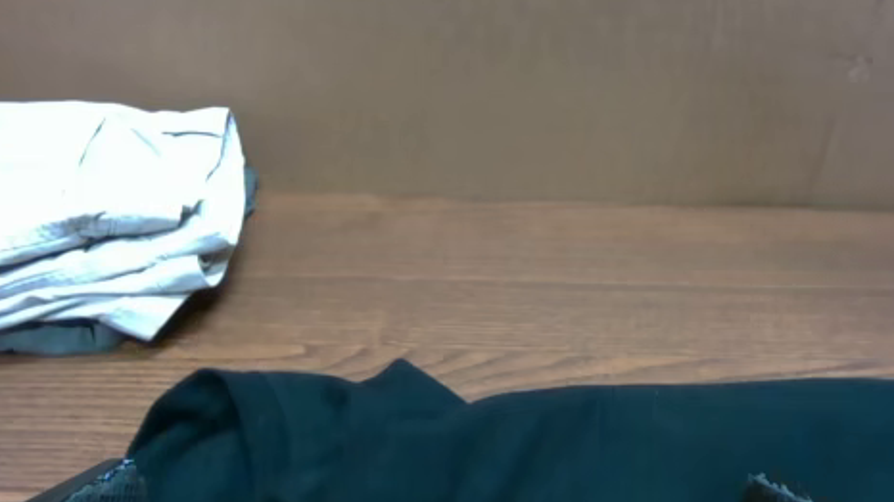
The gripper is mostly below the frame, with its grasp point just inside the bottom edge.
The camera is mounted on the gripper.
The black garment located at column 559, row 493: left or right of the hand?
Right.
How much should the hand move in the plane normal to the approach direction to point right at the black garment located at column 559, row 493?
0.048 m right; 0.124 m down.
